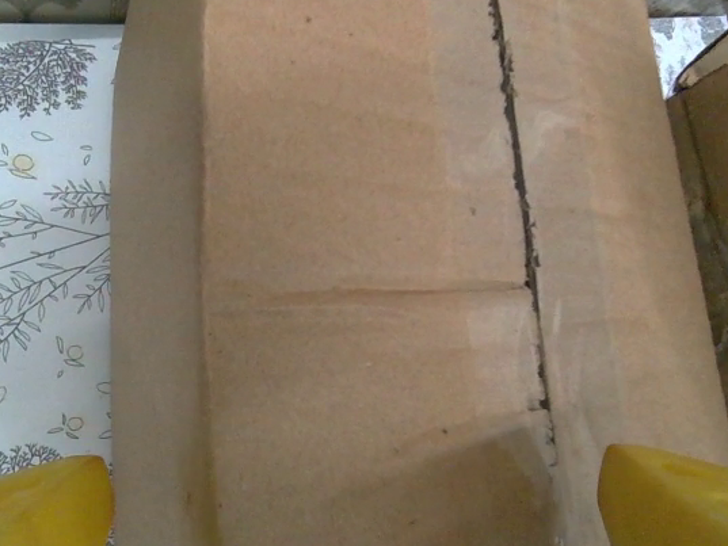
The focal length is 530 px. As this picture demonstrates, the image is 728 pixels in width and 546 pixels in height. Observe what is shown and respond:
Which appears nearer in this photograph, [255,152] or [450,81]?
[255,152]

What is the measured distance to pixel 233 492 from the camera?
7.4 centimetres

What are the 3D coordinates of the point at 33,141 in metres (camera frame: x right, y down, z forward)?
(-0.142, -0.057, 0.220)

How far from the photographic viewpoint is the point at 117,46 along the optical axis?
24.6cm

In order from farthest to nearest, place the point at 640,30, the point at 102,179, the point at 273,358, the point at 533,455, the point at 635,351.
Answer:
1. the point at 102,179
2. the point at 640,30
3. the point at 635,351
4. the point at 533,455
5. the point at 273,358

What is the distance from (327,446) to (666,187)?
0.120 m

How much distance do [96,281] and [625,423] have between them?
0.203m

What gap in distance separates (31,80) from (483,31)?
0.671 ft

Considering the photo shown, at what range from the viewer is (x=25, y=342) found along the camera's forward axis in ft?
0.668

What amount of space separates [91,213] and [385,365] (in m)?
0.187

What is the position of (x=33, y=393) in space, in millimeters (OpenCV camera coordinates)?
(-131, 48, 201)

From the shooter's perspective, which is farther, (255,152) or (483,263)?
(483,263)

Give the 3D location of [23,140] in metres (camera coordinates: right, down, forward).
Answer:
(-0.146, -0.057, 0.219)

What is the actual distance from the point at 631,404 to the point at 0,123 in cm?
25.2

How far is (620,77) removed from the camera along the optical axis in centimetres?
14.4

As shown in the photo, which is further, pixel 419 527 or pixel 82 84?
pixel 82 84

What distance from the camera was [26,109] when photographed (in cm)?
22.2

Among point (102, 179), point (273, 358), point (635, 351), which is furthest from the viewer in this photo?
point (102, 179)

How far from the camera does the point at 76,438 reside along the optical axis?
0.205m

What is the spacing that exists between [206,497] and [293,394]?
1.9cm

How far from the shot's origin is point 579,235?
12.4 cm

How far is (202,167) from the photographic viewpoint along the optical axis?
8.1cm

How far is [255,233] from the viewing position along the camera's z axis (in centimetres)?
8.3
